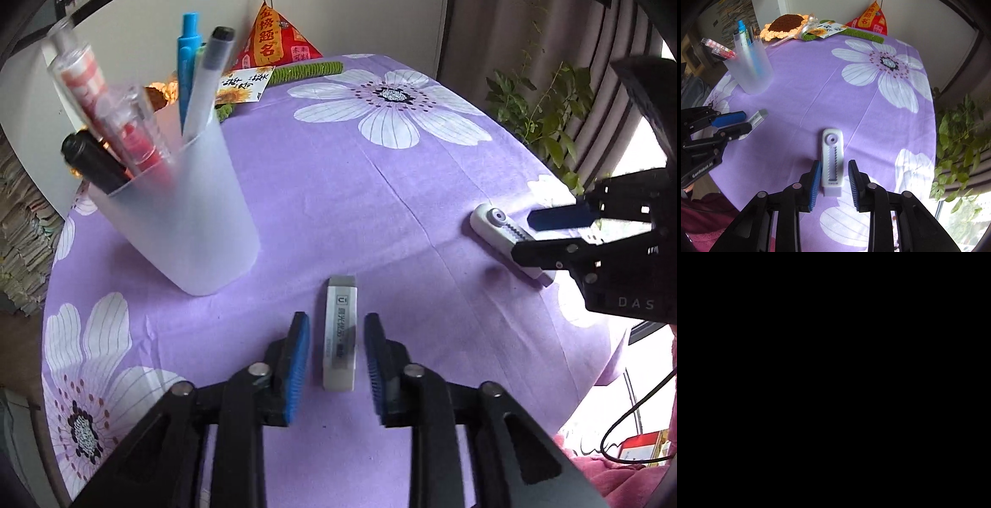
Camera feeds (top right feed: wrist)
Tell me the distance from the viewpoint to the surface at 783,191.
6.9 centimetres

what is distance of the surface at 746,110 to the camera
17.0 centimetres

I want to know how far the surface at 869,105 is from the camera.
17.0 centimetres

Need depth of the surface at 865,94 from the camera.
17.9 centimetres

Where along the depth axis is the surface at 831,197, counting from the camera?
12.2 centimetres

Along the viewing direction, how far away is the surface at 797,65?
21.4 centimetres

